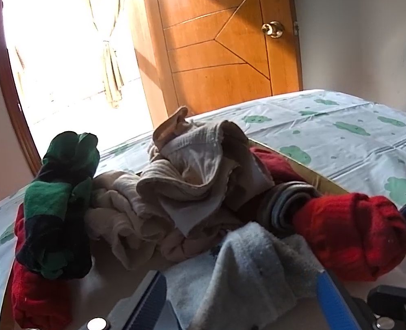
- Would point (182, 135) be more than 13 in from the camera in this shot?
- Nope
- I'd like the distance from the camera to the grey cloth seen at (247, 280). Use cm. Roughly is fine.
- Roughly 11 cm from the viewpoint.
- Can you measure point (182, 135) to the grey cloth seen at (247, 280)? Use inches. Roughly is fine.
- Roughly 5 in in a straight line.
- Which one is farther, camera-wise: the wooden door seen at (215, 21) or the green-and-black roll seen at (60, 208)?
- The wooden door is more distant.
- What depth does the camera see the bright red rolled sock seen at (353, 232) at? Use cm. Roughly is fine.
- Roughly 12 cm.
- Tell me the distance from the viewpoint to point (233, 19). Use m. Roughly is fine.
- The camera is 0.89 m from point (233, 19).
